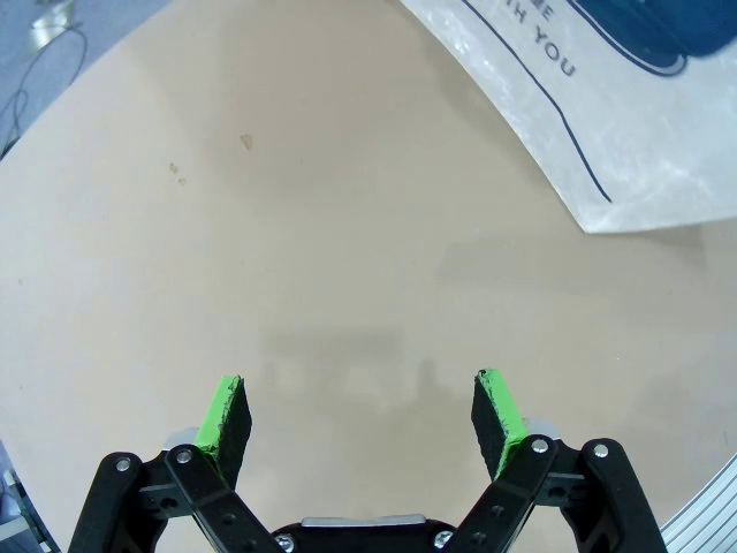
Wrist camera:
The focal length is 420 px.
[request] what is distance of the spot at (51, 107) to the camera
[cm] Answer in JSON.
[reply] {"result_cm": 29.5}
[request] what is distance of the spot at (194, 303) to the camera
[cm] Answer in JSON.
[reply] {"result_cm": 26.2}
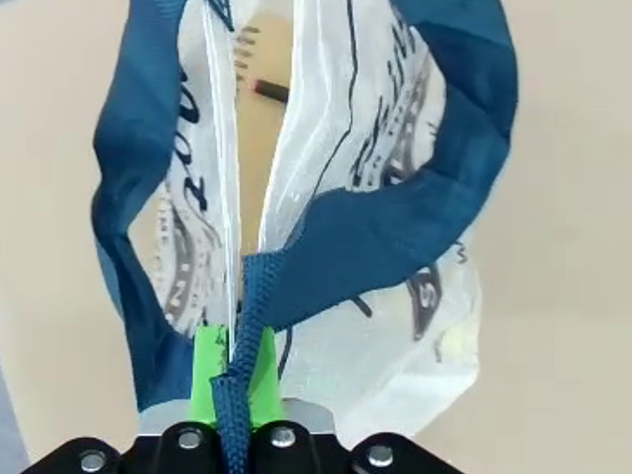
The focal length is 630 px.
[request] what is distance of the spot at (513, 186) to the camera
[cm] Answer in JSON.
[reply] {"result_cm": 49.7}
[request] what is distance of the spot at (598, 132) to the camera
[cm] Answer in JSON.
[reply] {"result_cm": 48.4}
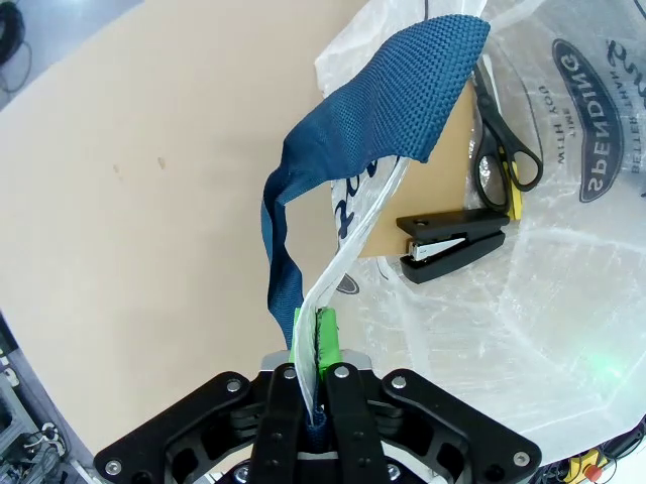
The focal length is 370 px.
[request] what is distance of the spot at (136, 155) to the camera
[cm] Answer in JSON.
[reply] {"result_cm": 35.2}
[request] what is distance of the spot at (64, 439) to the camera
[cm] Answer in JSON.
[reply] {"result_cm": 155.4}
